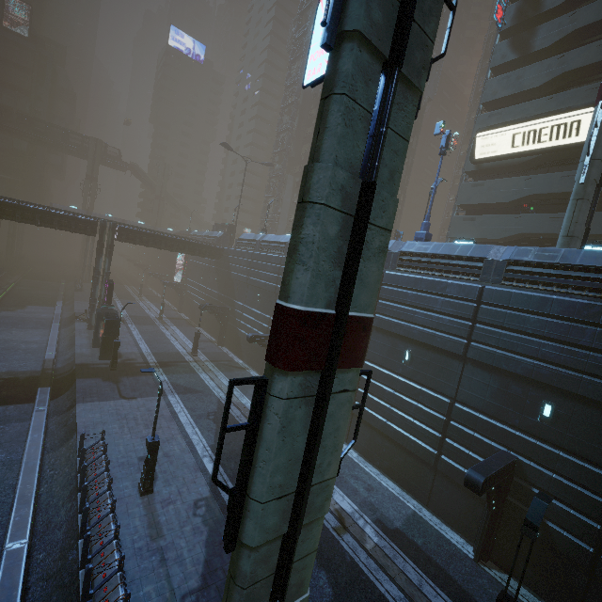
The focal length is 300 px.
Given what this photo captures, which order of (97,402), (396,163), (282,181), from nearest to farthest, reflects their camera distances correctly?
(396,163) < (97,402) < (282,181)

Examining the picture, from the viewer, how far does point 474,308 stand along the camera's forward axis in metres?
14.8

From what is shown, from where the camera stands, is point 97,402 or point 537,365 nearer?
point 537,365

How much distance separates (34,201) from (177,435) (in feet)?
276

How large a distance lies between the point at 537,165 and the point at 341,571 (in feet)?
99.7

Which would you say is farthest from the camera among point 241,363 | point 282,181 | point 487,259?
point 282,181

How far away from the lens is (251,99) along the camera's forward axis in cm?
7106

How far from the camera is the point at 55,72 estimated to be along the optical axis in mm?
71375

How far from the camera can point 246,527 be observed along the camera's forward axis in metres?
5.59

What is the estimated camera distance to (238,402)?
23.3 m

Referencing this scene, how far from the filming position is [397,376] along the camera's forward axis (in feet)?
58.4

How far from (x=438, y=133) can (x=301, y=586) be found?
70.1 ft

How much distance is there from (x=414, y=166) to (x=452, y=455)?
239 feet

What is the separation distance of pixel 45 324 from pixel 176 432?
28897 mm

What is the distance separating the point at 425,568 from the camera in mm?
12312

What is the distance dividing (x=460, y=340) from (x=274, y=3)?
8660 centimetres

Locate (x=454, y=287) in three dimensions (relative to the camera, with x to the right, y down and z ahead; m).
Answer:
(8.00, -0.71, 15.65)

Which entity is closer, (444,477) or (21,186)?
(444,477)

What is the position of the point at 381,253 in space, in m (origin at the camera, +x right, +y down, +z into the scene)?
(1.62, -0.96, 6.06)

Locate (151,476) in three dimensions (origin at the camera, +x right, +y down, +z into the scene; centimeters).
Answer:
(-650, 764, 1312)

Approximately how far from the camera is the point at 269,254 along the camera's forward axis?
30.6 meters

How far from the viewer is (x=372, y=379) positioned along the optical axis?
19.3m

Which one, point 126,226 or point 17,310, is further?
point 17,310
